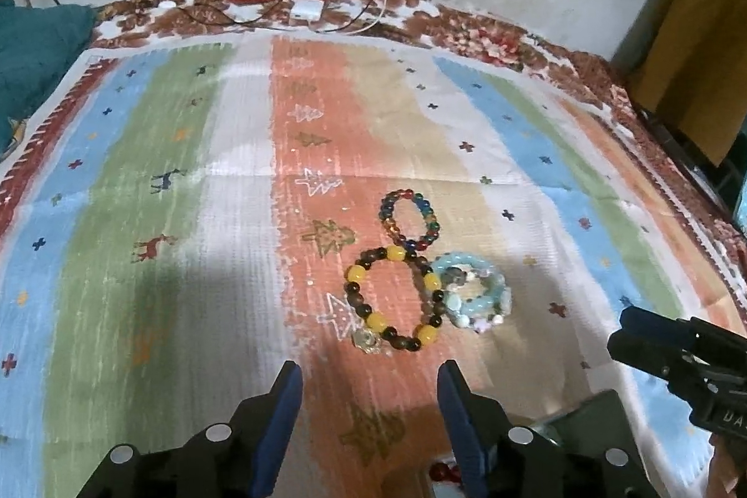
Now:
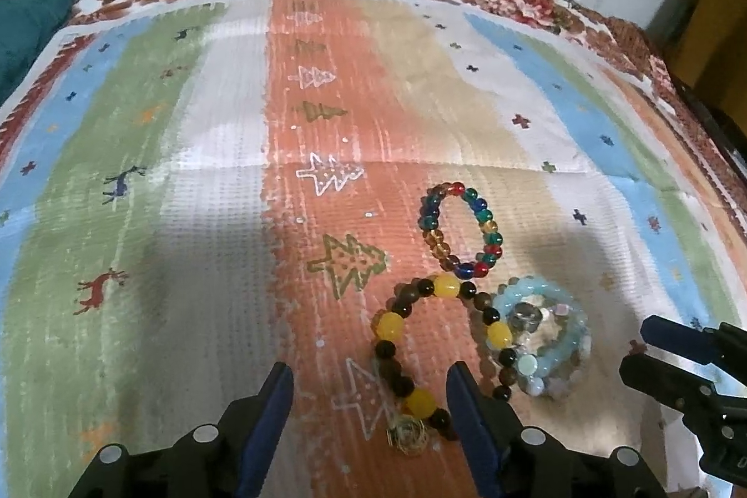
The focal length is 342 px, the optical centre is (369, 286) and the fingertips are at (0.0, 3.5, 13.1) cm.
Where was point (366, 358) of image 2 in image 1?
[340, 293]
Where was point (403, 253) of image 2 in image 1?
[367, 233]
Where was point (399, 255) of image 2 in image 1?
[365, 234]
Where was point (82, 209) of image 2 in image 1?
[133, 196]
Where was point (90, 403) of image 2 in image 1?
[140, 320]
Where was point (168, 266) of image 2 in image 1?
[206, 234]
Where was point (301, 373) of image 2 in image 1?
[297, 300]
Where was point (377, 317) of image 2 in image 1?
[348, 269]
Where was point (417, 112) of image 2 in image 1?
[383, 141]
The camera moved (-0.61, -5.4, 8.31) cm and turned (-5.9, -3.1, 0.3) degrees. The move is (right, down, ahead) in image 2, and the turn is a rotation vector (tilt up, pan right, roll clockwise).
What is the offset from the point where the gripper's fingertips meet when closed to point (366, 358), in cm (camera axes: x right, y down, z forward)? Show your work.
In image 1: (340, 293)
Lens distortion: small
With the camera's turn undone = (340, 293) rotated by (5.9, 3.1, -0.3) degrees = (358, 258)
Parallax in y = 258 - 358 = -100 px
Pixels from centre = 258 - 286 = -28 px
Depth = (focal length * move down - pixels from centre * move ahead) / parallax = (342 * (-5.4) - (-28) * 8.31) / (-100) = (-1846.8 - (-232.68)) / (-100) = -1614.12 / (-100) = 16.1 cm
Right of the camera = (x - centre x) * depth / focal length = (366 - 369) * 16.1 / 342 = -0.1 cm
Down from the camera = (y - centre y) * depth / focal length = (358 - 286) * 16.1 / 342 = 3.4 cm
From the fingertips = (right, down, depth) - fingertips = (-0.1, 3.4, 16.1) - (0.0, 3.5, 13.1) = (-0.1, -0.1, 3.0) cm
Would closing now pinch that exact spot? no
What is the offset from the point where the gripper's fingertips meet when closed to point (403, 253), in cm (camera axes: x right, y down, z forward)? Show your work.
In image 1: (367, 233)
Lens distortion: small
With the camera's turn undone = (367, 233) rotated by (5.9, 3.1, -0.3) degrees = (385, 196)
Parallax in y = 196 - 253 = -57 px
Pixels from centre = 196 - 286 = -90 px
Depth = (focal length * move down - pixels from centre * move ahead) / parallax = (342 * (-5.4) - (-90) * 8.31) / (-57) = (-1846.8 - (-747.9)) / (-57) = -1098.9 / (-57) = 19.3 cm
Right of the camera = (x - centre x) * depth / focal length = (403 - 369) * 19.3 / 342 = 1.9 cm
Down from the camera = (y - centre y) * depth / focal length = (253 - 286) * 19.3 / 342 = -1.9 cm
From the fingertips = (right, down, depth) - fingertips = (1.9, -1.9, 19.3) - (0.0, 3.5, 13.1) = (1.9, -5.4, 6.2) cm
Would closing now pinch that exact spot? no
